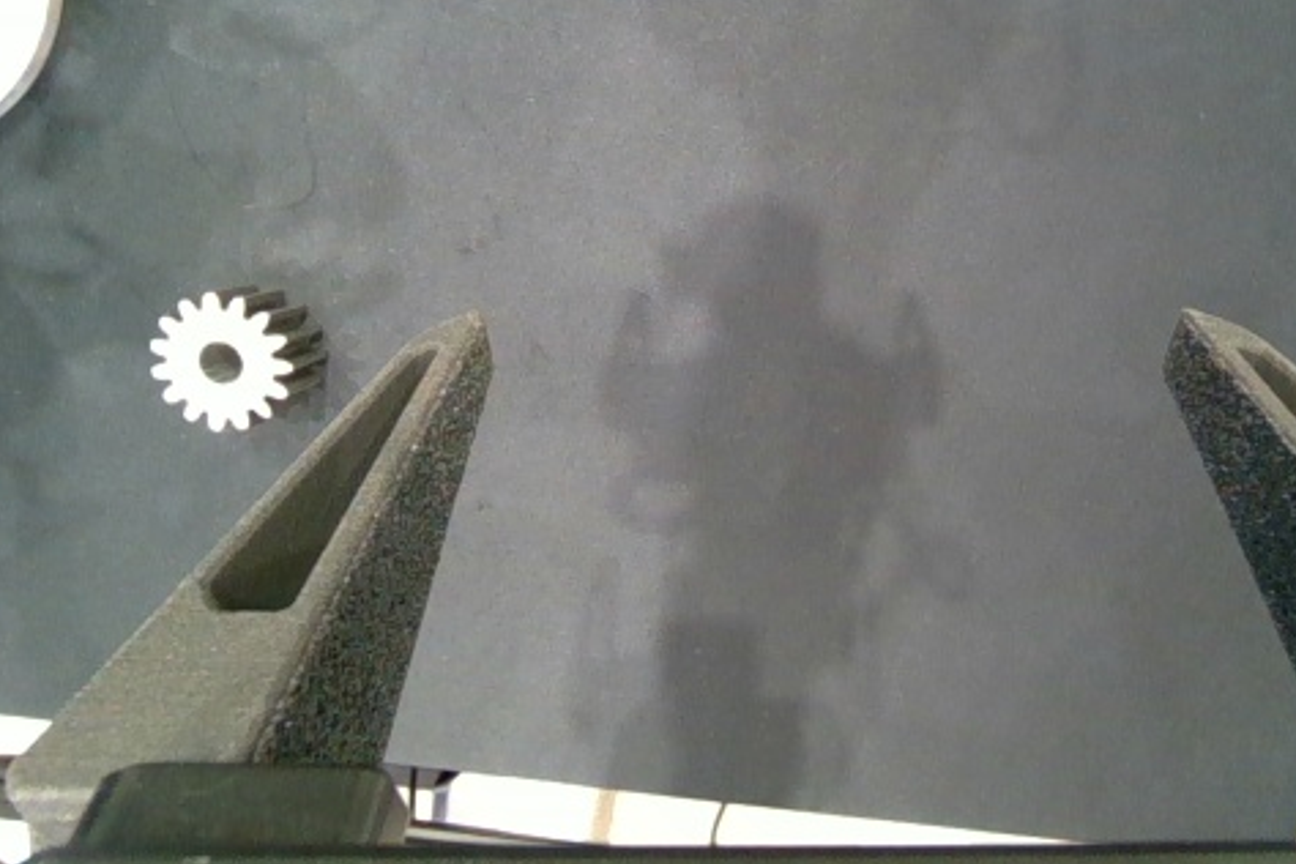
To fit around the small gear @ (239,351), the fingers should spread 5.6 centimetres.
The depth of the small gear @ (239,351) is 31.8 centimetres.
